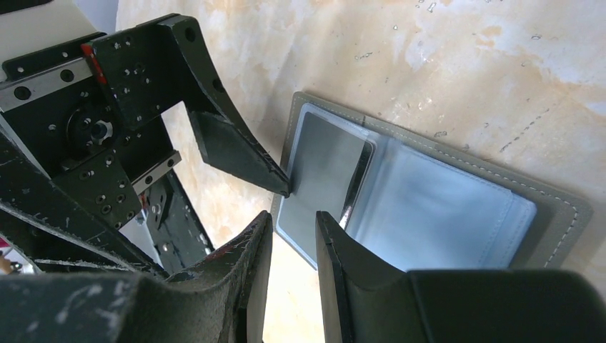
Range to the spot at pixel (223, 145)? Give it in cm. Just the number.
20.6
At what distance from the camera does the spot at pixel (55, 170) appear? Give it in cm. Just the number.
16.0
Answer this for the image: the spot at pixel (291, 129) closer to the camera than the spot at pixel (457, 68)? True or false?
False
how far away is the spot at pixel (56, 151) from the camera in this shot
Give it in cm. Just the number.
16.1
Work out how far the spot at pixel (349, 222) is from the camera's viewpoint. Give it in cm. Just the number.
17.2
